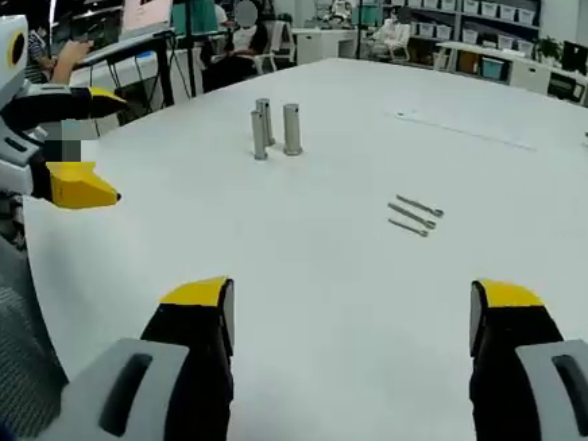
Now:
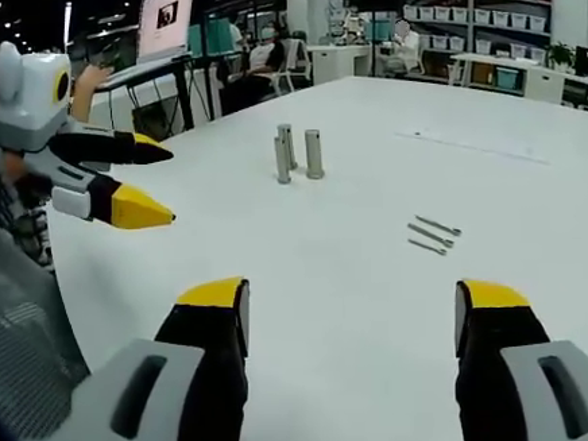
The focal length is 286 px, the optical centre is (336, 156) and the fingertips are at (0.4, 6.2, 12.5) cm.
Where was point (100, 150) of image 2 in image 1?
[56, 112]
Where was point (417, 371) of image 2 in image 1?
[402, 361]
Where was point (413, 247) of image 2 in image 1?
[394, 228]
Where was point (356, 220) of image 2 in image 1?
[335, 199]
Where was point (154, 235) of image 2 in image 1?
[113, 215]
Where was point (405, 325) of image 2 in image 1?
[386, 311]
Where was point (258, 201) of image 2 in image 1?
[231, 179]
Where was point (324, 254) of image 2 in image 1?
[300, 234]
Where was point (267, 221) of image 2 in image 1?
[241, 199]
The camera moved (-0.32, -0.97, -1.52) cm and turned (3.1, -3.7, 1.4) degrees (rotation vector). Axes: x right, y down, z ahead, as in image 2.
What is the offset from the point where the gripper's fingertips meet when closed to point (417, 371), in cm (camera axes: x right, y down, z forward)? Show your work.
Match in image 1: (402, 361)
Lens distortion: too large to triangulate
Estimated depth ~ 14.0 cm
Right of the camera ~ 5.2 cm
Down from the camera ~ 13.8 cm
From the fingertips = (right, down, depth) - fingertips = (5.2, 13.8, 14.0) - (0.4, 6.2, 12.5) = (4.8, 7.6, 1.5) cm
If I closed now, would that point be between the fingertips? no
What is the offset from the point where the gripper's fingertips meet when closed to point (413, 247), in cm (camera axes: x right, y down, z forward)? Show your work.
Match in image 1: (394, 228)
Lens distortion: small
With the camera's turn undone = (394, 228) rotated by (-3.1, 3.7, -1.4) degrees = (417, 244)
Parallax in x = 417 - 413 = 4 px, too small to triangulate
Estimated depth ~ 25.3 cm
Right of the camera ~ 7.2 cm
Down from the camera ~ 8.5 cm
From the fingertips = (right, down, depth) - fingertips = (7.2, 8.5, 25.3) - (0.4, 6.2, 12.5) = (6.8, 2.3, 12.8) cm
If I closed now, would that point be between the fingertips? no
